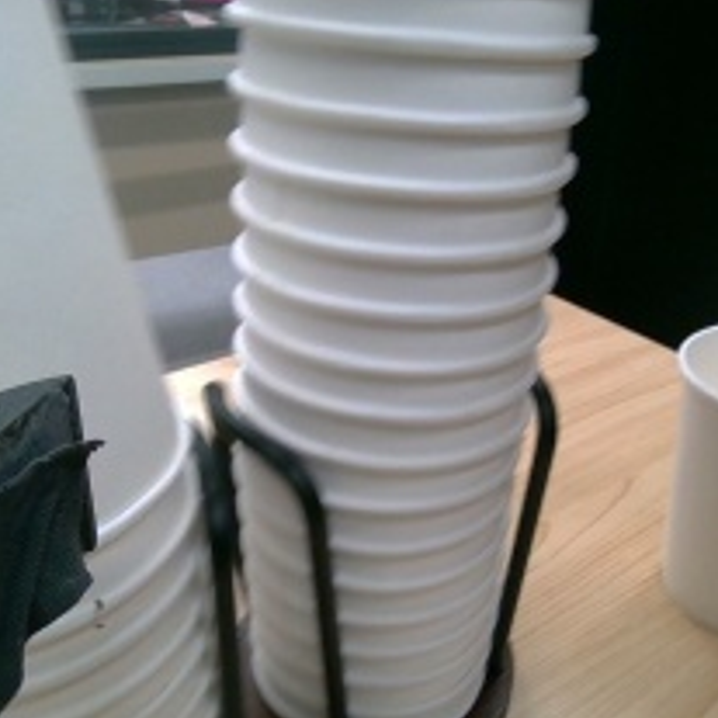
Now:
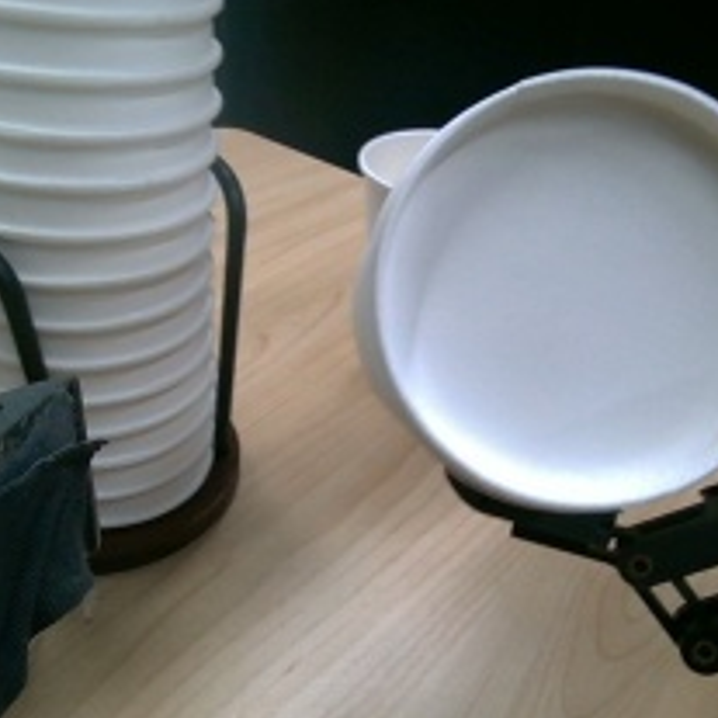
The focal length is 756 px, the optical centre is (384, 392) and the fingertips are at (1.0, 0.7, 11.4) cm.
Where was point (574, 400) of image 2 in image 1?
out of view
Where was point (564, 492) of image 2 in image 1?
out of view
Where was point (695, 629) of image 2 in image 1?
out of view
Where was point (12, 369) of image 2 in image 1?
[303, 581]
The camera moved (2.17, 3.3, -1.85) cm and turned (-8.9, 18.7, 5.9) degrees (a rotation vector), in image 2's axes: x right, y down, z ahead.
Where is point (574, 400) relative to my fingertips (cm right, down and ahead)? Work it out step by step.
Match in image 1: out of view, so can't triangulate
Estimated depth ~ 12.3 cm
Right of the camera = (x - centre x) * depth / focal length = (574 - 384) * 12.3 / 756 = 3.1 cm
Down from the camera = (y - centre y) * depth / focal length = (400 - 392) * 12.3 / 756 = 0.1 cm
From the fingertips = (right, down, depth) - fingertips = (3.1, 0.1, 12.3) - (1.0, 0.7, 11.4) = (2.1, -0.6, 0.9) cm
Between the fingers? maybe
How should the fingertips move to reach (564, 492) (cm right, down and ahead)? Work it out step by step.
Match in image 1: out of view, so can't triangulate
Estimated depth ~ 11.9 cm
Right of the camera = (x - centre x) * depth / focal length = (564 - 384) * 11.9 / 756 = 2.8 cm
Down from the camera = (y - centre y) * depth / focal length = (492 - 392) * 11.9 / 756 = 1.6 cm
From the fingertips = (right, down, depth) - fingertips = (2.8, 1.6, 11.9) - (1.0, 0.7, 11.4) = (1.8, 0.9, 0.5) cm
Between the fingers? yes
